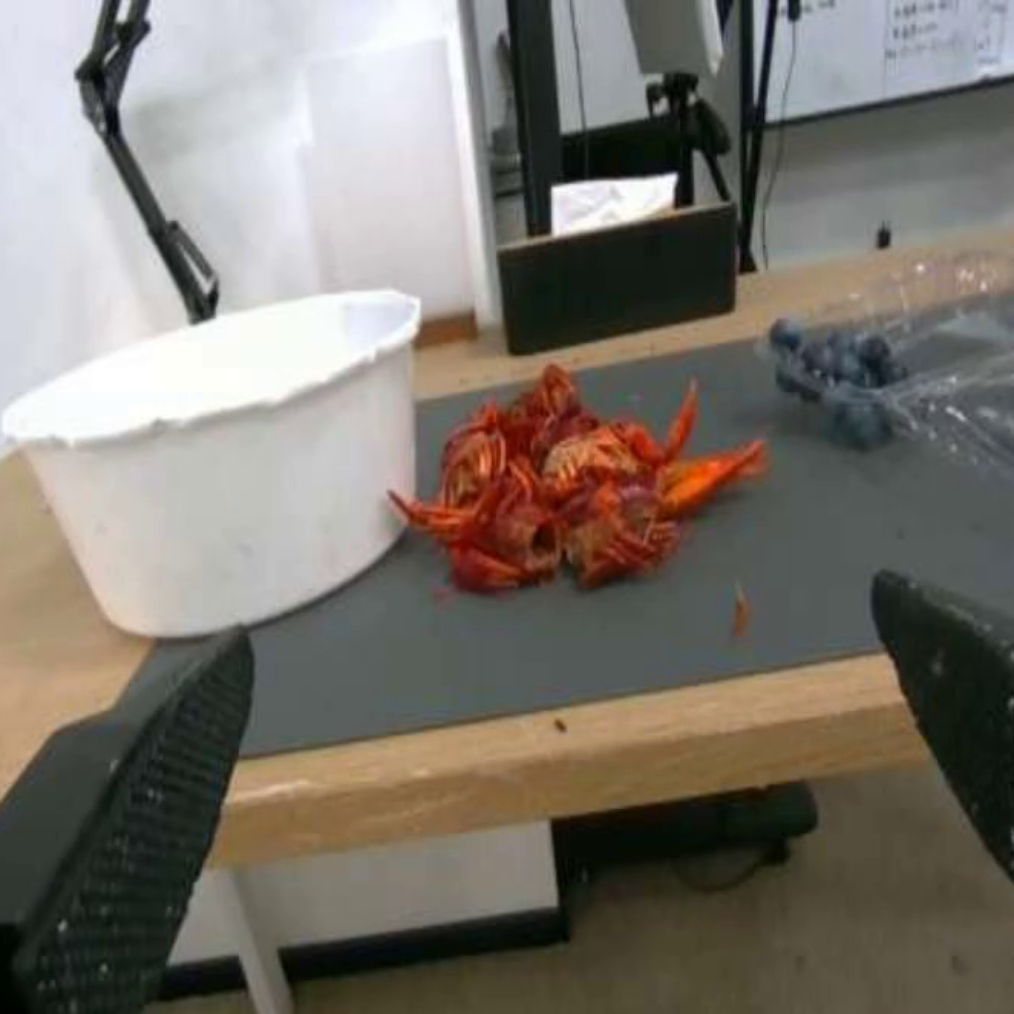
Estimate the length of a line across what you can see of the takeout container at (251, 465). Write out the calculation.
True size ≈ 18.5 cm
Edge pixels: (60, 524), (414, 415)
Apparent size = √((414 - 60)² + (524 - 415)²) = 370 px
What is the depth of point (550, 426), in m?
0.457
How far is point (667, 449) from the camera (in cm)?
42.3
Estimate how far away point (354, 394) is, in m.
0.365
